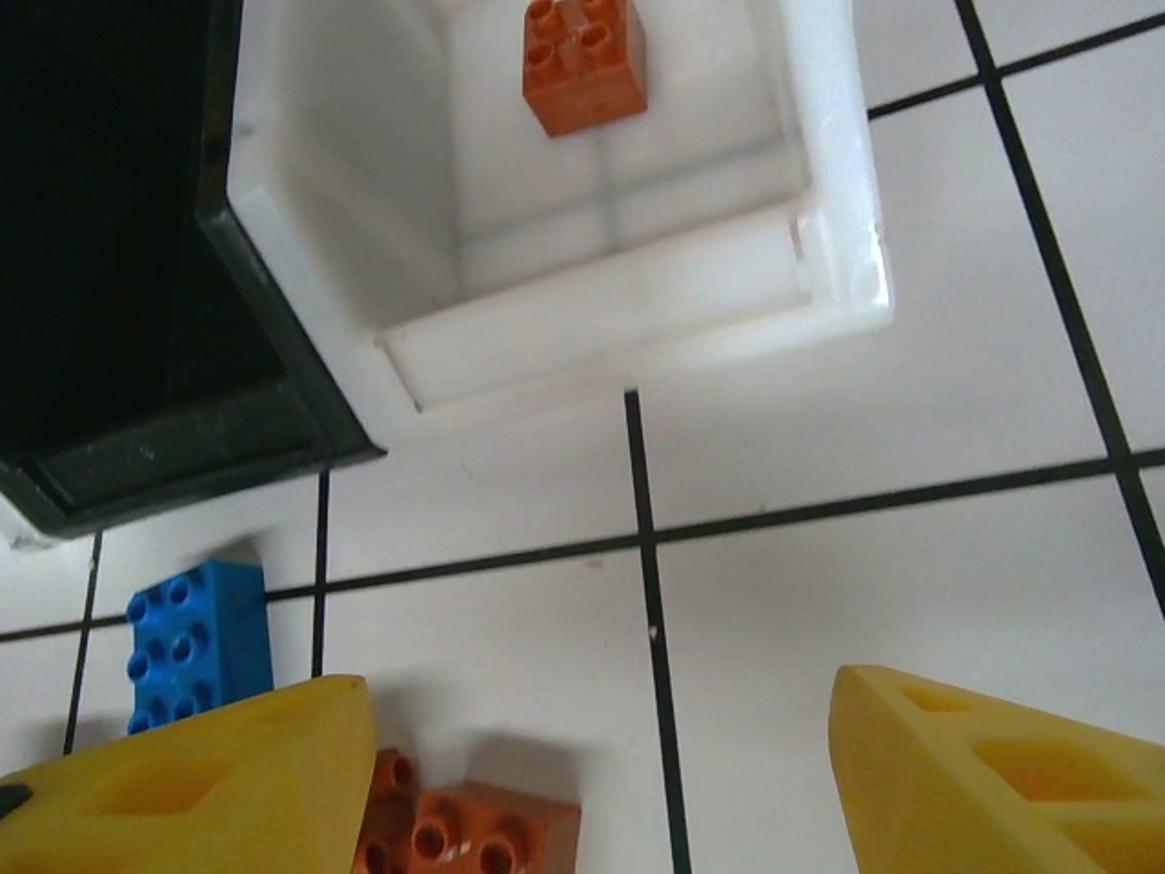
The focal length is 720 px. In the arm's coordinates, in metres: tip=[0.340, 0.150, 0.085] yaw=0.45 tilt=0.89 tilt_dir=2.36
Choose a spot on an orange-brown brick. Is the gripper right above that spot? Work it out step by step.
Orange-brown brick: pixel (481, 838)
Going straight down, the gripper lands at: (726, 711)
Gap right in the picture: about -0.049 m
Gap up in the picture: about -0.024 m
Picture right, in the arm's axes = (cos(yaw), sin(yaw)) = (cos(0.45), sin(0.45)) = (0.900, 0.435)
Picture up, in the arm's axes = (-sin(yaw), cos(yaw)) = (-0.435, 0.900)
Move = gap right * picture right + gap up * picture up = -0.049 * (0.900, 0.435) + (-0.024) * (-0.435, 0.900) = (-0.034, -0.043) m
New position = tip + move = (0.340, 0.150) + (-0.034, -0.043) = (0.306, 0.107) m
Distance to move = sqrt((-0.034)^2 + (-0.043)^2) = 0.055 m
Lined up (within 0.02 m)? 0.055 >= 0.02, so no
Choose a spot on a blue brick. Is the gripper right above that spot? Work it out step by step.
Blue brick: pixel (190, 636)
Going straight down, the gripper lands at: (726, 711)
Gap right in the picture: about -0.138 m
Gap up in the picture: about 0.021 m
Picture right, in the arm's axes = (cos(yaw), sin(yaw)) = (cos(0.45), sin(0.45)) = (0.900, 0.435)
Picture up, in the arm's axes = (-sin(yaw), cos(yaw)) = (-0.435, 0.900)
Move = gap right * picture right + gap up * picture up = -0.138 * (0.900, 0.435) + 0.021 * (-0.435, 0.900) = (-0.133, -0.041) m
New position = tip + move = (0.340, 0.150) + (-0.133, -0.041) = (0.207, 0.109) m
Distance to move = sqrt((-0.133)^2 + (-0.041)^2) = 0.139 m
Lined up (within 0.02 m)? 0.139 >= 0.02, so no
